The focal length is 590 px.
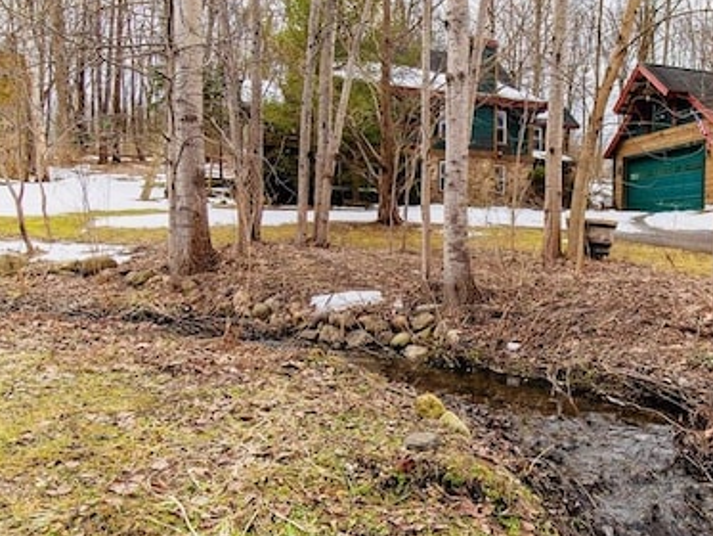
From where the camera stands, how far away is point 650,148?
21.1 metres

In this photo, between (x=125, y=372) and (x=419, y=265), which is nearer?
(x=125, y=372)

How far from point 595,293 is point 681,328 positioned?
1362 millimetres

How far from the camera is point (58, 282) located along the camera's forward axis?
27.9 feet

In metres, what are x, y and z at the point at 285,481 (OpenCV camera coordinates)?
(-0.31, 1.01, 2.94)

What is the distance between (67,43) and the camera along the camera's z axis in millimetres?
7910

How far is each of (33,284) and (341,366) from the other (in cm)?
499

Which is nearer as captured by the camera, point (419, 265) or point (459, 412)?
point (459, 412)

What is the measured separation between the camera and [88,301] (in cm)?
746

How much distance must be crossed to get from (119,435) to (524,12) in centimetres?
1242

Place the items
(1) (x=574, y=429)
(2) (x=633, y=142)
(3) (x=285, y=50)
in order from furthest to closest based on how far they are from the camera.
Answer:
(2) (x=633, y=142) > (3) (x=285, y=50) > (1) (x=574, y=429)

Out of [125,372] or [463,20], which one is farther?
[463,20]

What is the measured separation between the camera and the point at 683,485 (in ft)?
10.6

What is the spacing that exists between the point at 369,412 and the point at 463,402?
1068mm

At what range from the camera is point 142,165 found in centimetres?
2575

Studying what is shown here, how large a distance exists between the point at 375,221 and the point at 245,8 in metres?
7.00

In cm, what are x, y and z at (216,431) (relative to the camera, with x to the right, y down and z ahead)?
(-75, 91, 353)

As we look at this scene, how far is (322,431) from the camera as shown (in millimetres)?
3555

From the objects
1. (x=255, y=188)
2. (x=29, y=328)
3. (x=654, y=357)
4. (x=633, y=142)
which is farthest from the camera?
(x=633, y=142)

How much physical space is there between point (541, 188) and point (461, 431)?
63.2 feet

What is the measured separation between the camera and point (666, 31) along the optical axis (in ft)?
71.5

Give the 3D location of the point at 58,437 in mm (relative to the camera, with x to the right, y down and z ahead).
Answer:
(-1498, 869, 3397)

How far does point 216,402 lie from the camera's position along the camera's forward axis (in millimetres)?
4029
